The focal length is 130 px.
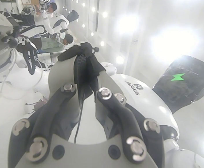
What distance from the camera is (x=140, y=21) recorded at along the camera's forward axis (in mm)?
3011

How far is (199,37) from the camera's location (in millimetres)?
2227

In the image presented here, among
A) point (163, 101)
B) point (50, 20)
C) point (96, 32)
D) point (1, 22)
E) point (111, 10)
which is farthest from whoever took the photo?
point (96, 32)

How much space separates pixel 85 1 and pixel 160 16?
449.2 centimetres

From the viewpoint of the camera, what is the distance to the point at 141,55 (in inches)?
139.26

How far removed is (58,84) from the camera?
109 mm

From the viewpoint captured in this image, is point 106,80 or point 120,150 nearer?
point 120,150

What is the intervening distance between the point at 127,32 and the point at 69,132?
3.88 meters

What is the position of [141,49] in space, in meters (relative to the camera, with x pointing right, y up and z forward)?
(1.029, 0.939, 3.440)

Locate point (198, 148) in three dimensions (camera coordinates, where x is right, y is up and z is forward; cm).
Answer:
(175.2, -112.9, 286.8)

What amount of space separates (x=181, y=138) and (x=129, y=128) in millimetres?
3683

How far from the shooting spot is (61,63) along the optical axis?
0.12 m

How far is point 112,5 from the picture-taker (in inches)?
163.64

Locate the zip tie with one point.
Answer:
(77, 129)

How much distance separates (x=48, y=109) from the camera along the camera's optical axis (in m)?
0.08

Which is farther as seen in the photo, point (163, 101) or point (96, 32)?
point (96, 32)

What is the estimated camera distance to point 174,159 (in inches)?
15.23

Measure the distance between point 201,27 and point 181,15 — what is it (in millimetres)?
389
